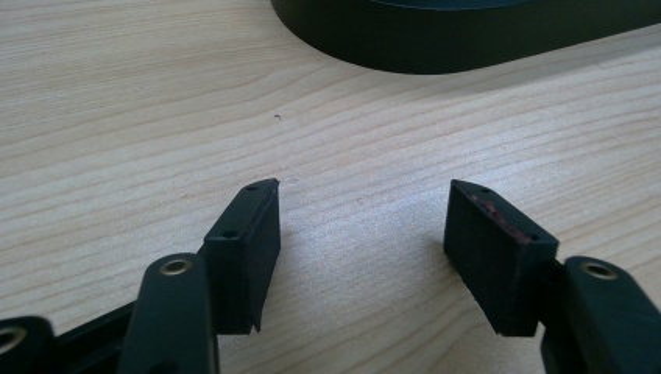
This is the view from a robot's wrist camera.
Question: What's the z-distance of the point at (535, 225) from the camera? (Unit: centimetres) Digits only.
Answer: 6.8

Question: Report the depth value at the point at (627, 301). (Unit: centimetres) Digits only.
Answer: 5.5

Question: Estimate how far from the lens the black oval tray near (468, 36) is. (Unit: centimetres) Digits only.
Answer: 13.1

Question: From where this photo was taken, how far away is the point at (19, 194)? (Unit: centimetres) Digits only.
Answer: 11.7

